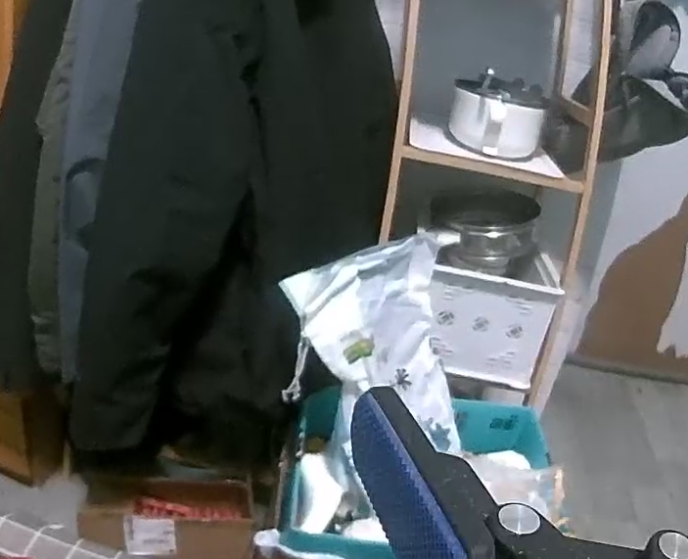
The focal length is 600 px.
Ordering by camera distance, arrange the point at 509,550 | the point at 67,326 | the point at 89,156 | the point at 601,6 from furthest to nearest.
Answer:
the point at 601,6 → the point at 67,326 → the point at 89,156 → the point at 509,550

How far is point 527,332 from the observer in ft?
2.881

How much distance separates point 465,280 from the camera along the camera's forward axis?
2.795ft

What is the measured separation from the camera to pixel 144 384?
71.2 cm

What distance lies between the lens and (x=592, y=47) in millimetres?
1013

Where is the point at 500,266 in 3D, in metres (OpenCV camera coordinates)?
(0.258, -0.017, 0.964)

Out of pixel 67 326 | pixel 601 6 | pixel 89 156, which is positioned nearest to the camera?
pixel 89 156

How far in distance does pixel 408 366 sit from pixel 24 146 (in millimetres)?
564

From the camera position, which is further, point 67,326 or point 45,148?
point 67,326

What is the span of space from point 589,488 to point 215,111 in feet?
4.000

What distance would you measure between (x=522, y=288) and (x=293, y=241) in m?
0.347

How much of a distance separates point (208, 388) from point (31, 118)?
42.3 cm

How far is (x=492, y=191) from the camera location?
1.065 meters

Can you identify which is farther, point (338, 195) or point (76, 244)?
point (338, 195)

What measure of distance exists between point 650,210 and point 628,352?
45.2 cm

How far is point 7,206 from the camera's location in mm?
670

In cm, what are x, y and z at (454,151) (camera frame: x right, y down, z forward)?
(16.7, -18.0, 85.9)

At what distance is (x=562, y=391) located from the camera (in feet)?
5.499

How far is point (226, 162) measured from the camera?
65.2 cm

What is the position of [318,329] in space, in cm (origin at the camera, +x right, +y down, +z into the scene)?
(-2.7, 5.3, 64.8)

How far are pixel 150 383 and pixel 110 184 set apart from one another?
25.7 cm

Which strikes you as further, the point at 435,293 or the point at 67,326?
the point at 435,293

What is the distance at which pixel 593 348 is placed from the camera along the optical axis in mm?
1799
